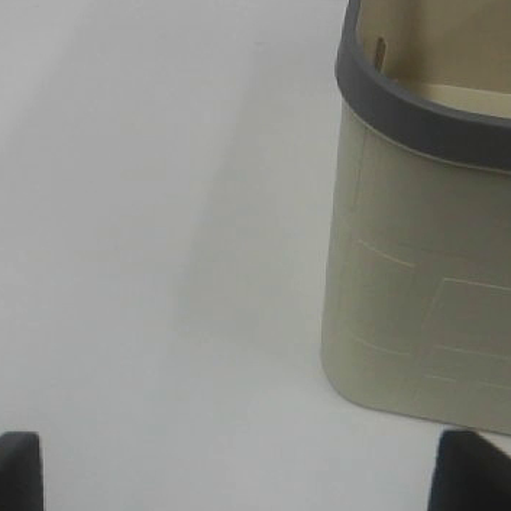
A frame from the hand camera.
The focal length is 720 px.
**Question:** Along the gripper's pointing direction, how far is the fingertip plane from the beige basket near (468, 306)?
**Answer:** Around 18.0 centimetres

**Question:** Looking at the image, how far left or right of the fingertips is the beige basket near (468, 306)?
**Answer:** Right 10.1 centimetres

